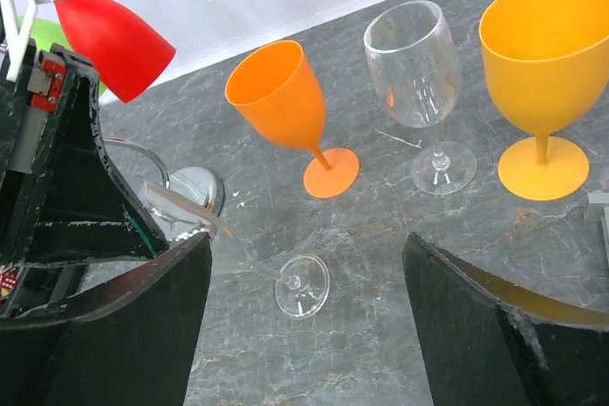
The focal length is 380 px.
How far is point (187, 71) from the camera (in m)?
0.813
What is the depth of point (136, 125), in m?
0.782
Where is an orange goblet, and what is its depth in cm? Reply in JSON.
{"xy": [288, 101], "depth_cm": 33.6}
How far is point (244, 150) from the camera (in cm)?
57.5
